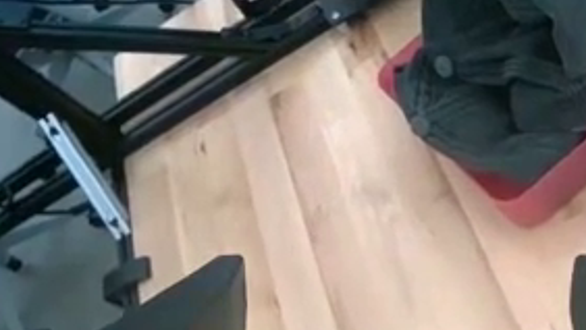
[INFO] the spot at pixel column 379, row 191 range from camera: 0.610 metres
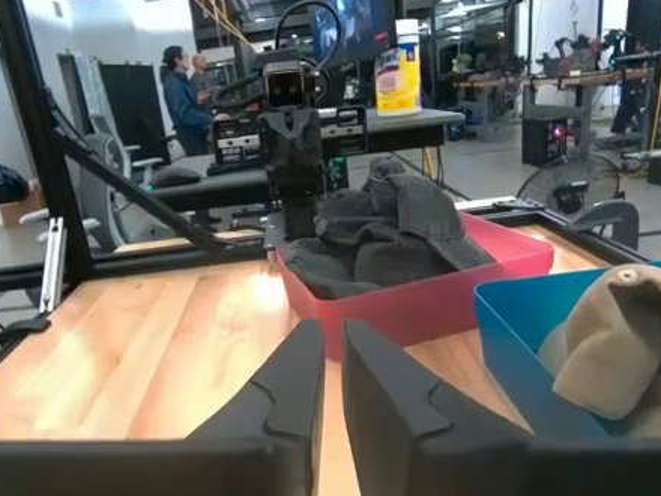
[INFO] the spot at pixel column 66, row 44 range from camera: 4.572 metres
